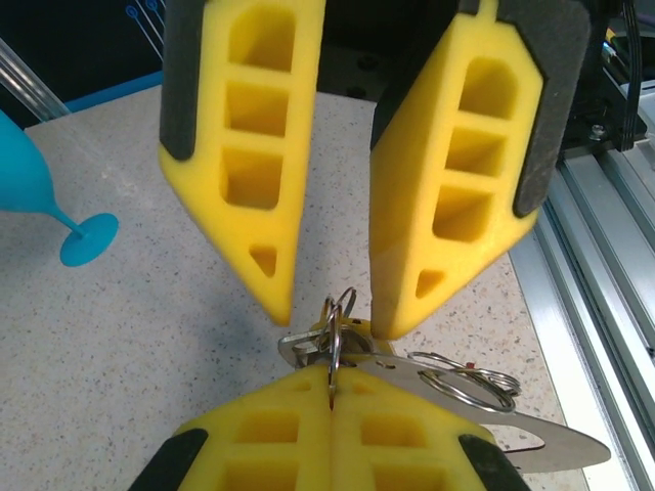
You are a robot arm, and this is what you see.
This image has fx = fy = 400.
The estimated depth of the surface at column 298, row 295 from the camera is 12.7 inches.
The estimated depth of the surface at column 609, row 92 from the camera is 12.9 inches.
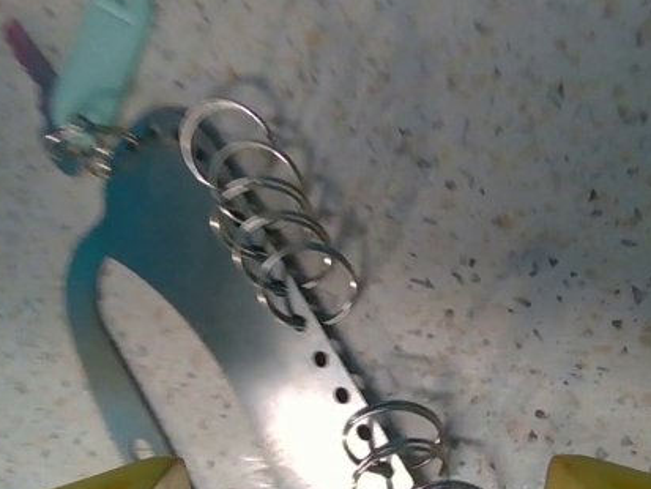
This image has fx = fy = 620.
The estimated depth of the surface at column 424, row 444 from the camera is 5.6 inches.
The estimated depth of the surface at column 438, row 347 from the camera is 5.5 inches.
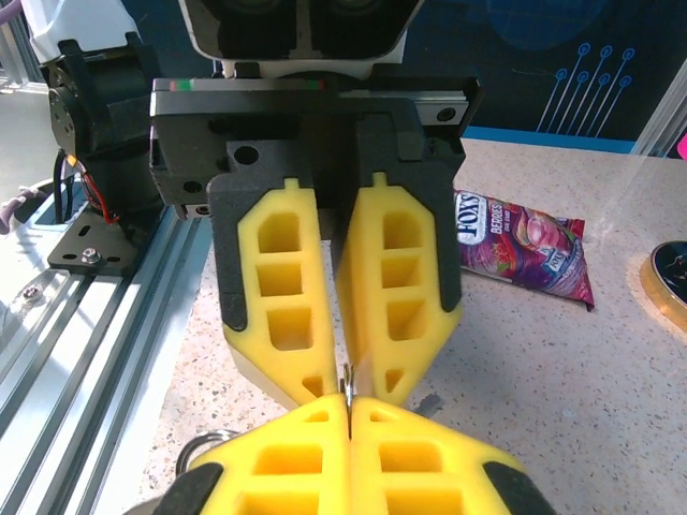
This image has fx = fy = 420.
The estimated depth of the surface at column 103, row 82 from the camera is 12.1 inches.
The estimated depth of the surface at column 105, row 39 from the camera is 12.1 inches.
